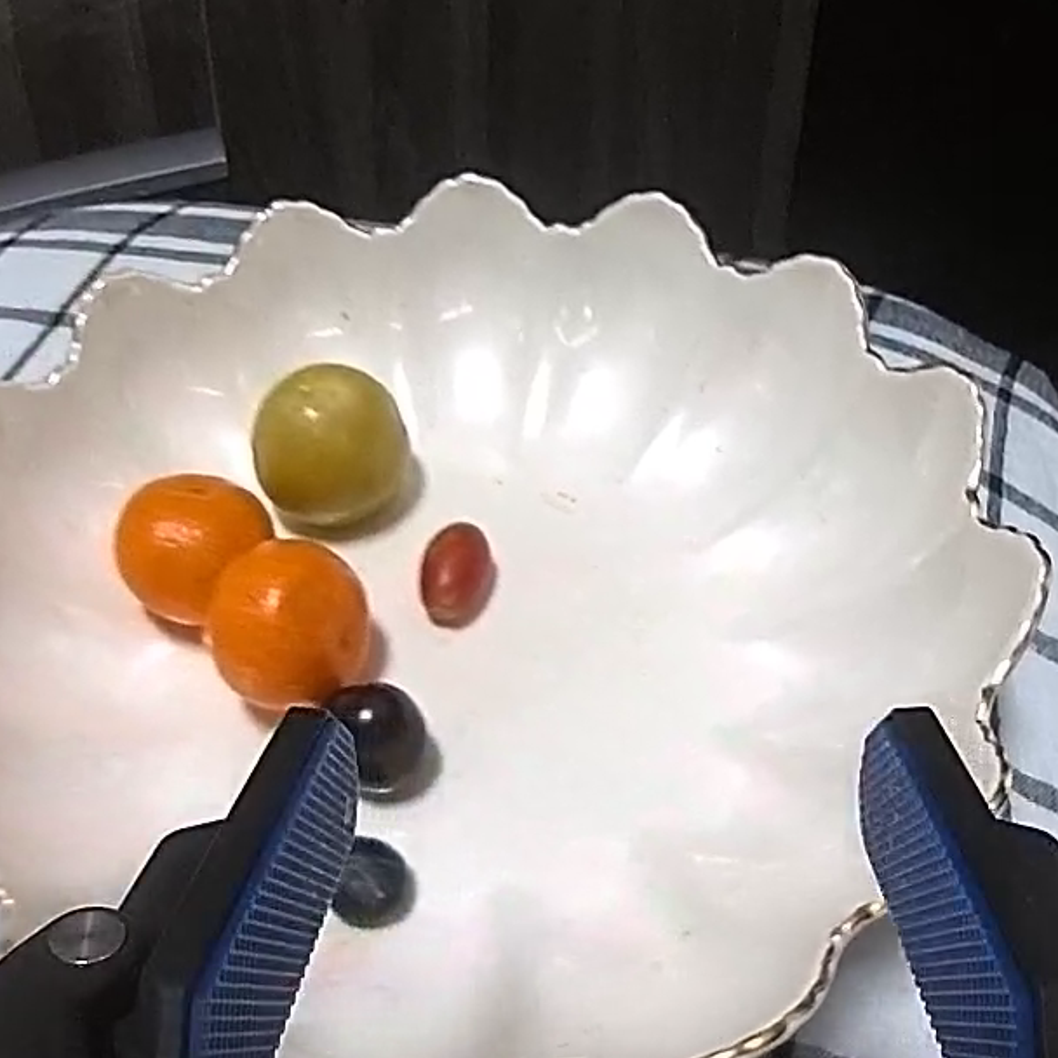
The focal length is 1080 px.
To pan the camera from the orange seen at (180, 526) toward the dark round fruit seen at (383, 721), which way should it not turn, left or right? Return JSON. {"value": "left"}
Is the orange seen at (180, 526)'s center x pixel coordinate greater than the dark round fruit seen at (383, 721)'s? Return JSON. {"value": "no"}
